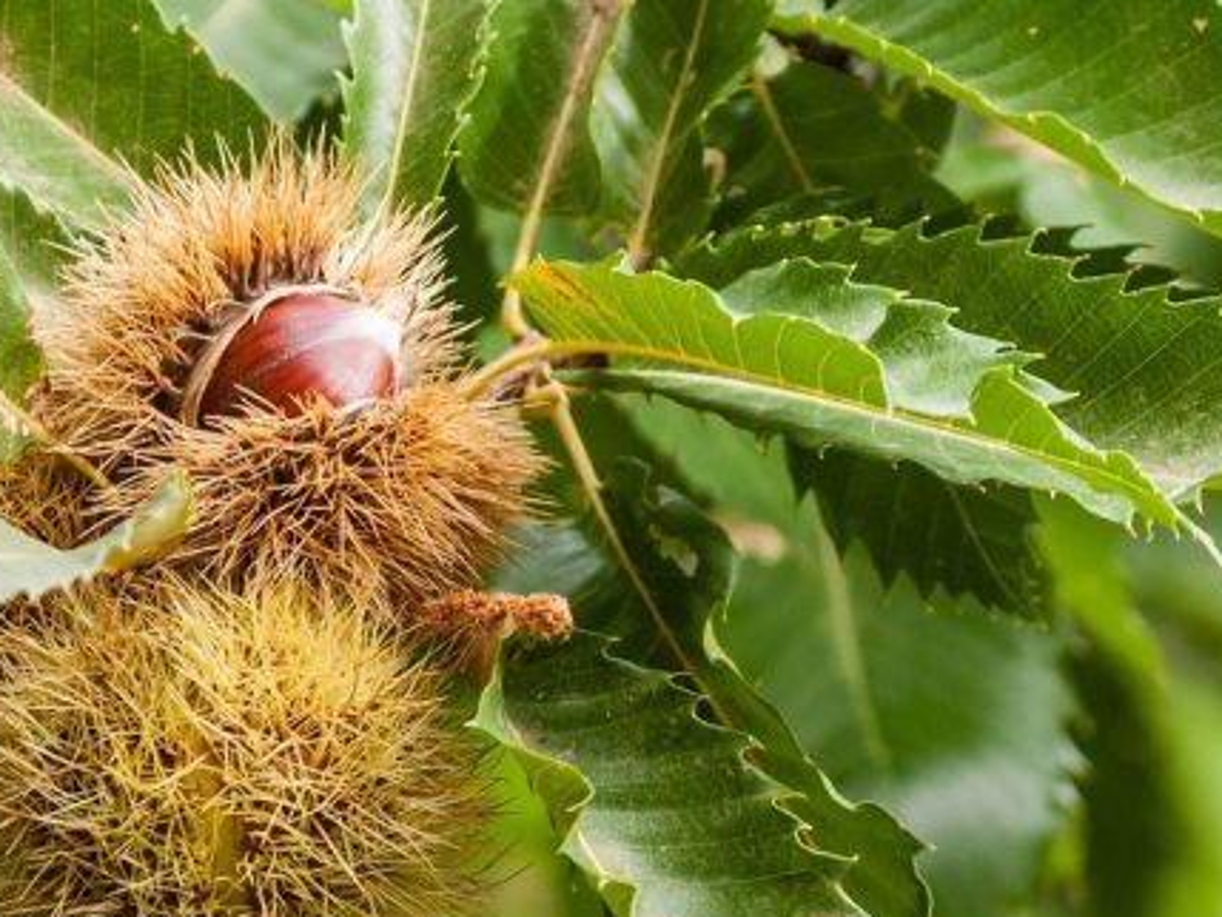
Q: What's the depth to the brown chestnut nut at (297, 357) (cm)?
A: It's about 39.8 cm away.
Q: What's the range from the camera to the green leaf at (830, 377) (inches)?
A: Looks like 14.9 in.
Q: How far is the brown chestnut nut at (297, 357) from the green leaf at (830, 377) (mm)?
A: roughly 65 mm
